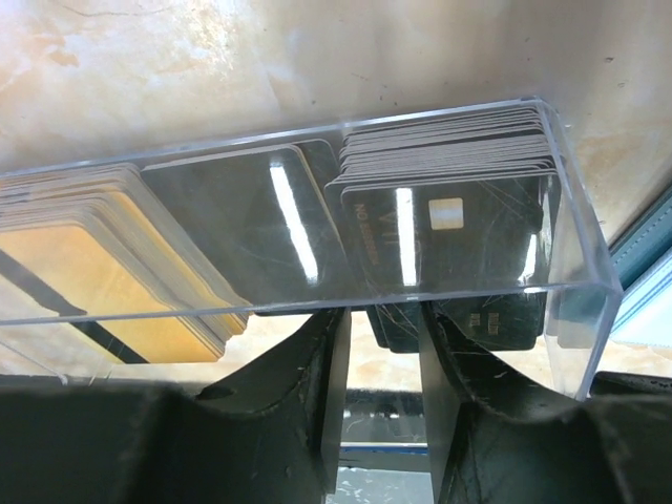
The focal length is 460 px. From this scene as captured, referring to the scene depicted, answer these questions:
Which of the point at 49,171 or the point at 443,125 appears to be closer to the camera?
the point at 443,125

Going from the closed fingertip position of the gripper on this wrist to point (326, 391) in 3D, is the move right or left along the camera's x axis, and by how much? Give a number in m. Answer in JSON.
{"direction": "left", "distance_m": 0.017}

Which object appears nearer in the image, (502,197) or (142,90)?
(502,197)

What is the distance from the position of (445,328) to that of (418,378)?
0.16 metres

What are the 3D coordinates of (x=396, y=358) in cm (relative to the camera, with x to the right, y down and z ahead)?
(3.3, 5.7, 24.2)

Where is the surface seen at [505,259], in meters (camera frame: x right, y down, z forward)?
(0.044, 0.002, 0.112)

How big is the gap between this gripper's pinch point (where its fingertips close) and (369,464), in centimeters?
28.8

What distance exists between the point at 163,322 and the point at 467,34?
0.14m

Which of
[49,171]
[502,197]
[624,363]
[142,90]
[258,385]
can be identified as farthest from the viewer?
[624,363]

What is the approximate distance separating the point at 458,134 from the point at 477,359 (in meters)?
0.06

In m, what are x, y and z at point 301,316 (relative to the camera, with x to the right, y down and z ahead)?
(-0.015, 0.031, 0.218)

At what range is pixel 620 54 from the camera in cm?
10.3

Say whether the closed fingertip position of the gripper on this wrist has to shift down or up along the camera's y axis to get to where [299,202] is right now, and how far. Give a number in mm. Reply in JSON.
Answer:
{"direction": "up", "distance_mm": 34}

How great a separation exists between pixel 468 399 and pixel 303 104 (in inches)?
3.65

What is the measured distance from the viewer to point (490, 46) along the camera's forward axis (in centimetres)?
10.7

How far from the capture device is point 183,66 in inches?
4.93

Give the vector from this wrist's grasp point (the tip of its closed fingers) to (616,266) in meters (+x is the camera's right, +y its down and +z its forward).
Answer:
(0.087, -0.014, 0.007)

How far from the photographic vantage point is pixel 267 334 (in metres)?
0.24

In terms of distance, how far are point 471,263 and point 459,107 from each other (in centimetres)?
4.3

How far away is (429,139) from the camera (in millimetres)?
119

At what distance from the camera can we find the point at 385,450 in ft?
1.17

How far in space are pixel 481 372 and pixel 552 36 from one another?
0.08 meters

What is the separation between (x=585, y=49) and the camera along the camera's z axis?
10.4 centimetres

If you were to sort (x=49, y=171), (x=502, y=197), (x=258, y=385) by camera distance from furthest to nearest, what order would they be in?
(x=49, y=171) > (x=502, y=197) > (x=258, y=385)

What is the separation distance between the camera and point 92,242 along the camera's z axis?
0.15 metres

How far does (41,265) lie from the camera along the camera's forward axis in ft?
0.50

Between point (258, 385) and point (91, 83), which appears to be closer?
point (258, 385)
